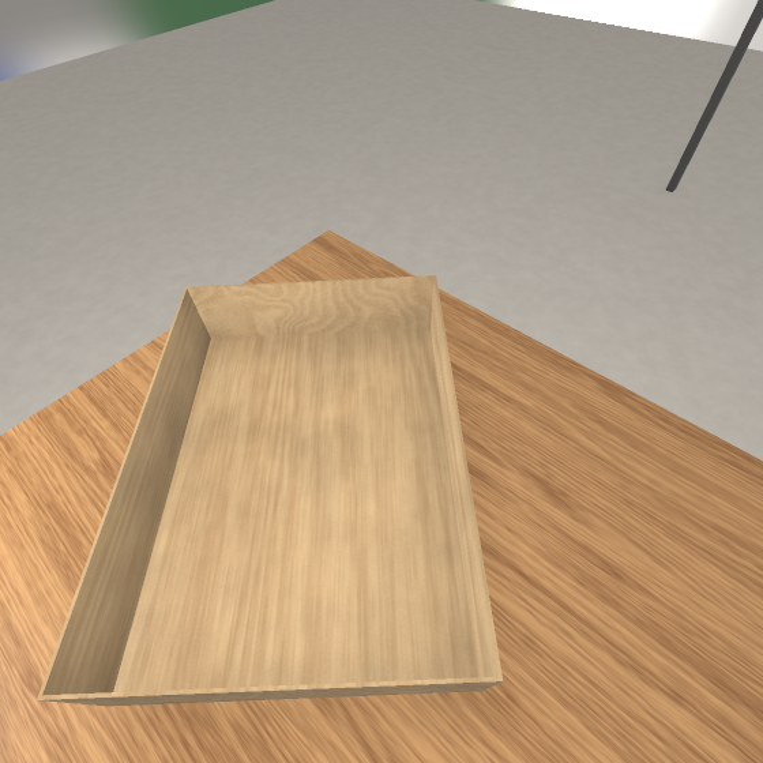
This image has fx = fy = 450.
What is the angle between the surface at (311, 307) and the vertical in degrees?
0 deg.
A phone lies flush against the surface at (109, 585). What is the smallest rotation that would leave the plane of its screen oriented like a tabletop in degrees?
90 deg.
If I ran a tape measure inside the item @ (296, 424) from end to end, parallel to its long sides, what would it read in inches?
9.8 inches.
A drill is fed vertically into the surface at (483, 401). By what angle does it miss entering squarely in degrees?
0 deg.
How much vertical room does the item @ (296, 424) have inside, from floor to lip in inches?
2.1 inches.
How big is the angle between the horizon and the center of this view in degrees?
52 deg.
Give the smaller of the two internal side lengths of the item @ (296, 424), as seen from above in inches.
7.2 inches.
